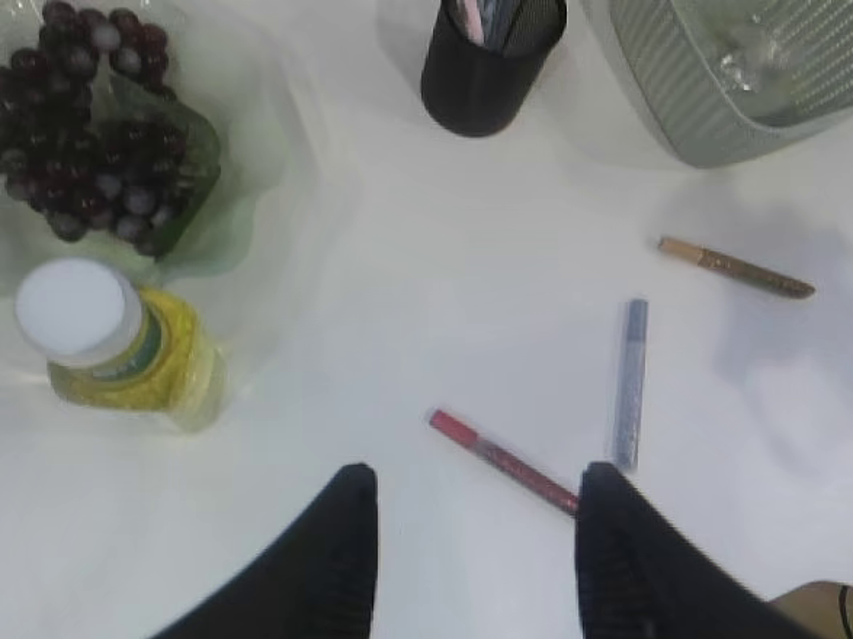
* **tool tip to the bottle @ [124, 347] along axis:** 158 millimetres
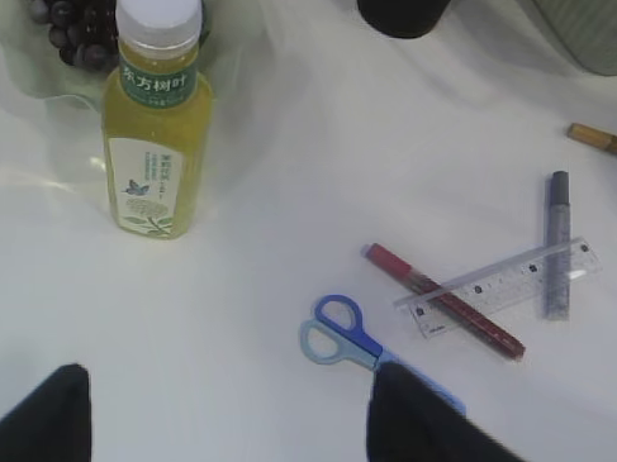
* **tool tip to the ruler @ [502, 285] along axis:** 330 millimetres
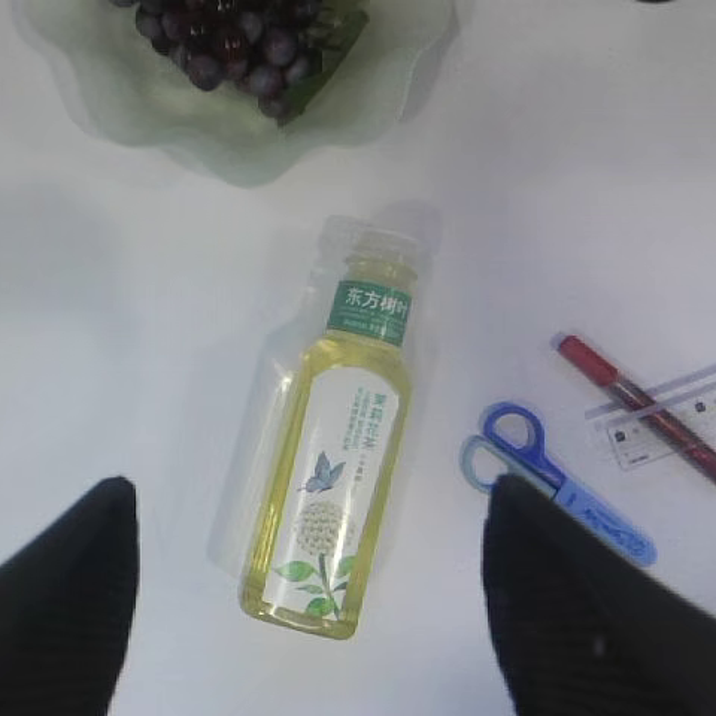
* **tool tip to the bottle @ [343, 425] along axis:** 214 millimetres
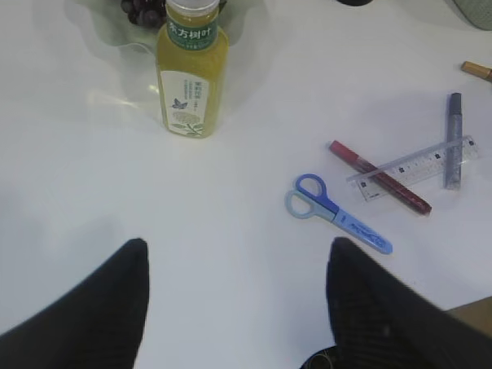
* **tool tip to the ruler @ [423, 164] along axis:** 331 millimetres
